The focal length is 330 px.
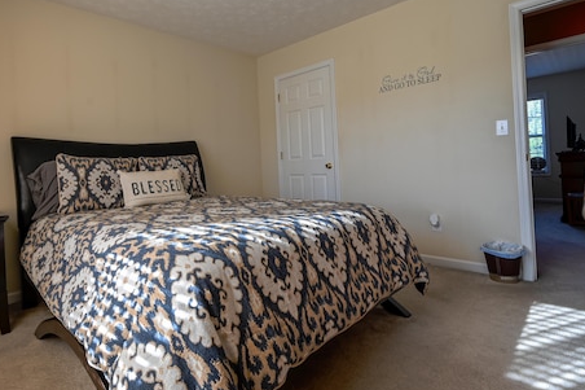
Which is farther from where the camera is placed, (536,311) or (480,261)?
(480,261)

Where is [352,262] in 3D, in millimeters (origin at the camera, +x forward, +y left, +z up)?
(1678, -273, -314)

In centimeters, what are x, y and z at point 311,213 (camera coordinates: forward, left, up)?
(183, -9, -9)

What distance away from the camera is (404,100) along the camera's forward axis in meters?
3.27

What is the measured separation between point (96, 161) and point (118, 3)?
4.61ft

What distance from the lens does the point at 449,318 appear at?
2.21 m

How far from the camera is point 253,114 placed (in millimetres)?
4298

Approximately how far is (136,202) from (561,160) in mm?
5893

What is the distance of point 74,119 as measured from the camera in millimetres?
2632

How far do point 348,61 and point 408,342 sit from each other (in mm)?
2751

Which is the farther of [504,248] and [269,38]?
[269,38]

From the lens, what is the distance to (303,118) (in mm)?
4016

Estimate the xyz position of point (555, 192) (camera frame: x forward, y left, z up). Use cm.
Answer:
(768, -540, 12)

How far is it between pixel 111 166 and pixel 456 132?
2921 millimetres

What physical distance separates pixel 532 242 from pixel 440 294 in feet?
2.87

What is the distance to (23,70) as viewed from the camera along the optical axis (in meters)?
2.32

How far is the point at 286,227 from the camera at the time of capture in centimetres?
144

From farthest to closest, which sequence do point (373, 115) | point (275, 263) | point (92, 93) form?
1. point (373, 115)
2. point (92, 93)
3. point (275, 263)

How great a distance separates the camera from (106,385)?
1.16 meters

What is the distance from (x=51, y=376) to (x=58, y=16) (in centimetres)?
271

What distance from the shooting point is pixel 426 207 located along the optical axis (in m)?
3.29

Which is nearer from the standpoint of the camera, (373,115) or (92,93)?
(92,93)

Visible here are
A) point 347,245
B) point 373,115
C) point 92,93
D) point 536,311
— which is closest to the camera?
point 347,245
